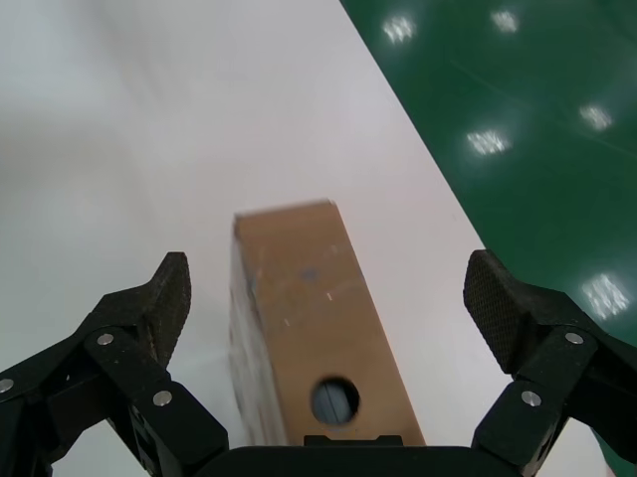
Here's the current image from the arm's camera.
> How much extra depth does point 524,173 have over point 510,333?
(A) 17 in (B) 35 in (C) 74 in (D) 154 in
(A) 17 in
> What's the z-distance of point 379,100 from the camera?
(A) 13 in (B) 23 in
(B) 23 in
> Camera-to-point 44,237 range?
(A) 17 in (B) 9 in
(A) 17 in
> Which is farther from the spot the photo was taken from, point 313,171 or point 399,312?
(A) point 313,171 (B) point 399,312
(A) point 313,171
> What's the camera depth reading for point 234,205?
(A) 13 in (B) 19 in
(B) 19 in
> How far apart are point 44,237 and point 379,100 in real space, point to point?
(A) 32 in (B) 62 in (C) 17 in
(C) 17 in
